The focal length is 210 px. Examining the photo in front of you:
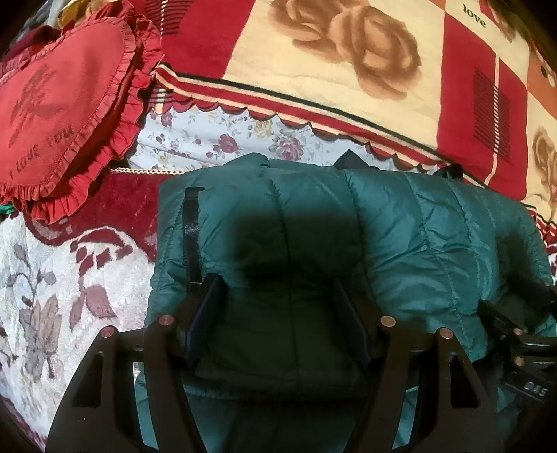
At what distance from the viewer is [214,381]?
0.244 ft

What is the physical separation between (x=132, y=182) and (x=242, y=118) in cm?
16.6

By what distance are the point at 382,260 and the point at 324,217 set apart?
4.2 centimetres

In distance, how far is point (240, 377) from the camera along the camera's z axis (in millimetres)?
76

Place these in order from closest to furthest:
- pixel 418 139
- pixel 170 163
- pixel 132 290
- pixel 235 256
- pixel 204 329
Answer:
pixel 204 329 → pixel 235 256 → pixel 132 290 → pixel 418 139 → pixel 170 163

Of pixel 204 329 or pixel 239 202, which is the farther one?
pixel 239 202

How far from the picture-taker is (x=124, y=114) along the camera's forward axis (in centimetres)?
21.0

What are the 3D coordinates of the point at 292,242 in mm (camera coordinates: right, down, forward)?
(9, 7, 107)

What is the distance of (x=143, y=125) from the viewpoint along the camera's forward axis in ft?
0.75

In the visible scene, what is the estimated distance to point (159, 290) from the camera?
0.346 feet

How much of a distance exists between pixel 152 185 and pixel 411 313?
0.29 m

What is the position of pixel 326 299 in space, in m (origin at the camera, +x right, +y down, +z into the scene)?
(0.026, 0.037, 0.106)

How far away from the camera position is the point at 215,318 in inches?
3.75

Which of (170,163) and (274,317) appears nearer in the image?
(274,317)

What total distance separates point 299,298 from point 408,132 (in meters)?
0.23

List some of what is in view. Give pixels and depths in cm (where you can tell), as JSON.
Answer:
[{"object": "teal quilted jacket", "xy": [400, 237], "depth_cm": 11.0}, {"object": "white bedspread", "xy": [52, 296]}, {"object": "folded red-and-cream blanket", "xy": [348, 52], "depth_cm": 17.9}, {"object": "red heart-shaped cushion", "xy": [59, 112]}]

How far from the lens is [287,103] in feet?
0.68

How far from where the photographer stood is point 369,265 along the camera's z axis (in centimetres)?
11.1
